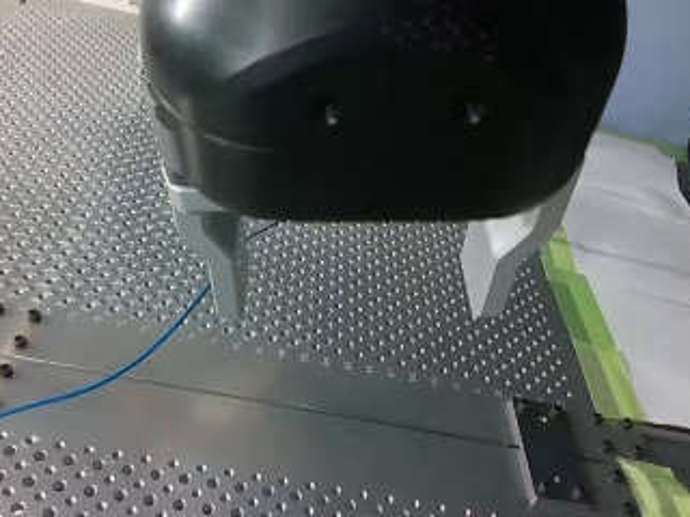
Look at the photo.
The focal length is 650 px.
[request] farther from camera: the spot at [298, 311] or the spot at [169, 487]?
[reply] The spot at [298, 311].
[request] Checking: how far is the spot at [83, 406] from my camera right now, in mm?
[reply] Roughly 475 mm.
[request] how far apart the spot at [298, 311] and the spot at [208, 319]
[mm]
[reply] Roughly 87 mm.
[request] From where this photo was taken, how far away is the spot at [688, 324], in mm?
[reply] Roughly 766 mm.
